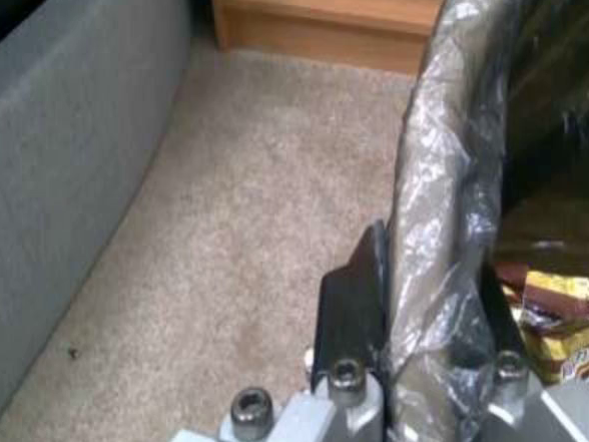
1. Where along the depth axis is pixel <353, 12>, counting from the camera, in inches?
The depth is 28.9 inches.
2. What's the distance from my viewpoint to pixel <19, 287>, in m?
About 0.458 meters from the camera.
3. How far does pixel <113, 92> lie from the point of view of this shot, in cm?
55.9 centimeters from the camera.
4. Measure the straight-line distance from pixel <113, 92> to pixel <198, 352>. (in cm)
Looks like 23.3 centimeters.
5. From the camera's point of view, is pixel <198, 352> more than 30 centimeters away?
Yes.
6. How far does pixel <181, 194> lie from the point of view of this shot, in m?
Depth: 0.626 meters.
